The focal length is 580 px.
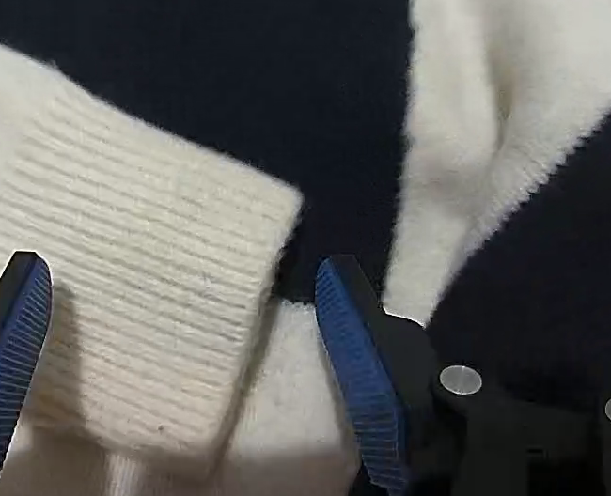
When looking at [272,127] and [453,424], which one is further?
[272,127]

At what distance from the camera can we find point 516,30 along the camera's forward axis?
0.431ft

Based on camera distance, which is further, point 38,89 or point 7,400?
point 38,89

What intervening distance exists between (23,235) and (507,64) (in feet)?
0.40

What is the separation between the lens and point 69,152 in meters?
0.13

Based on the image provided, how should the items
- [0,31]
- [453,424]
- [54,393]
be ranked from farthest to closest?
[0,31]
[54,393]
[453,424]

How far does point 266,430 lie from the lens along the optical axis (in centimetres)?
12.3

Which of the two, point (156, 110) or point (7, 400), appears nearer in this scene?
point (7, 400)

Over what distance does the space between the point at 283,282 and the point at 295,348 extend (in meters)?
0.02

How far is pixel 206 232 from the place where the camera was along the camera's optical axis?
0.416 feet

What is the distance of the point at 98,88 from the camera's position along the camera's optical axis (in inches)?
5.24

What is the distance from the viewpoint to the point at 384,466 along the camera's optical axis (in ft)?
0.27

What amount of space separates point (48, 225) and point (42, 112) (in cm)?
3.0

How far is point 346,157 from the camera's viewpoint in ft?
0.46

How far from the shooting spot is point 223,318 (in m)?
0.12

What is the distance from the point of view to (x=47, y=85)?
131mm

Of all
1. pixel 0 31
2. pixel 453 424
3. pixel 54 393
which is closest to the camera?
pixel 453 424

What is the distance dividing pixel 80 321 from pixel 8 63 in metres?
0.07

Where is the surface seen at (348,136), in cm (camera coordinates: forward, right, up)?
(13.9, 1.1, 2.7)

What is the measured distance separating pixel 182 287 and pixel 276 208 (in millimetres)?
28

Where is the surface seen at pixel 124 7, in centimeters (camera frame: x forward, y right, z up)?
(14.1, -4.8, 6.4)

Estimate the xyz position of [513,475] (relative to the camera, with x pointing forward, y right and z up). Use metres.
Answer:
(0.067, 0.027, -0.030)

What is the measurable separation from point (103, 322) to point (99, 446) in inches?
1.11
